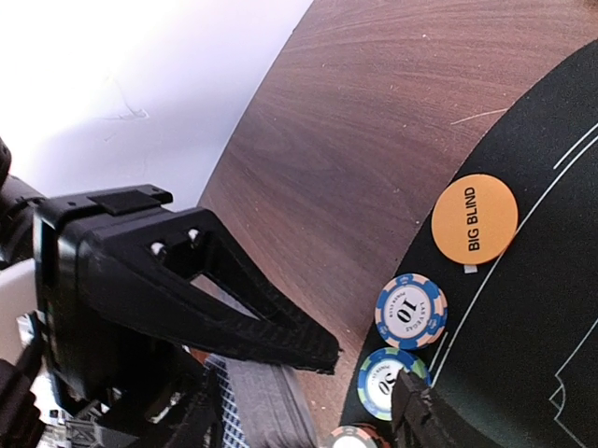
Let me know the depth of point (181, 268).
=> 105mm from the camera.
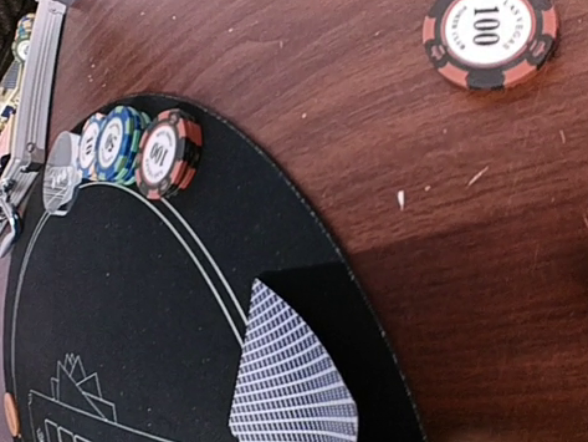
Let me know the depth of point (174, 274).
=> 179mm from the camera.
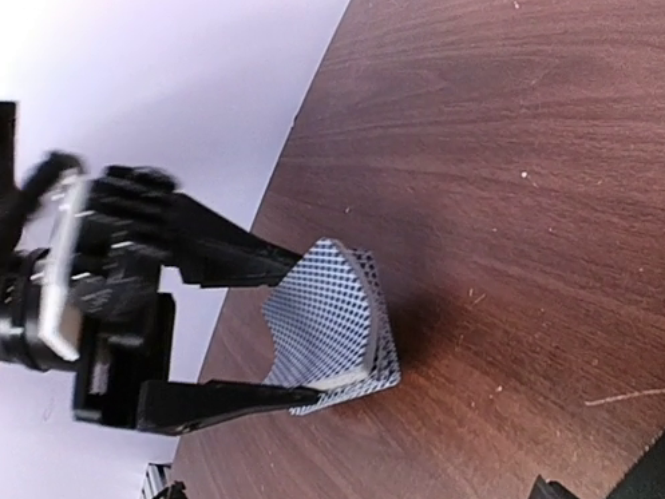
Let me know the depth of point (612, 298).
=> 134mm from the camera.
